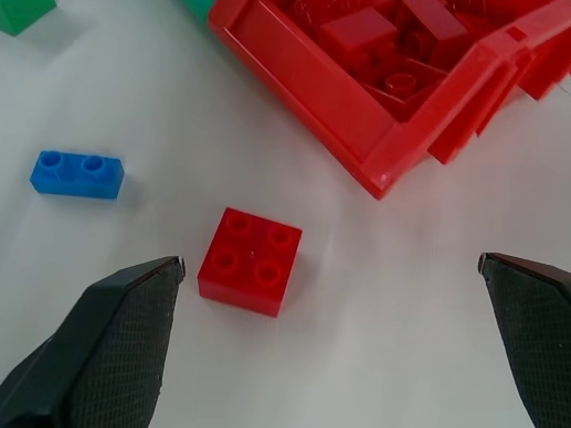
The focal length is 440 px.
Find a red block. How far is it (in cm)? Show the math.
Pixel: (250, 261)
Edges: (234, 305), (261, 218)
Apparent size = sqrt((261 - 234)^2 + (305 - 218)^2) = 91 px
Actual size ≈ 3.7 cm
Distance from the camera = focal length * actual size / apparent size = 440 * 3.7 / 91 = 17.9 cm
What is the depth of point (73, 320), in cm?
6.7
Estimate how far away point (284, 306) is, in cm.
18.3
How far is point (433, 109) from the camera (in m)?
0.16
